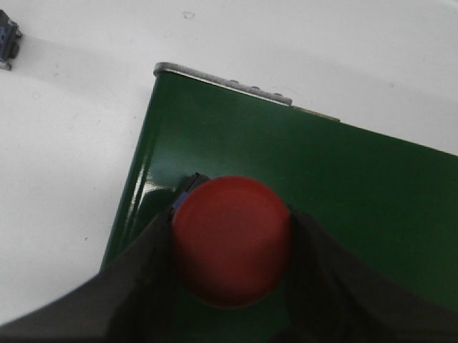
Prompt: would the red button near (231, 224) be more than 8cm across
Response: No.

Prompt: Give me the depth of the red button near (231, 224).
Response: Roughly 11.1cm.

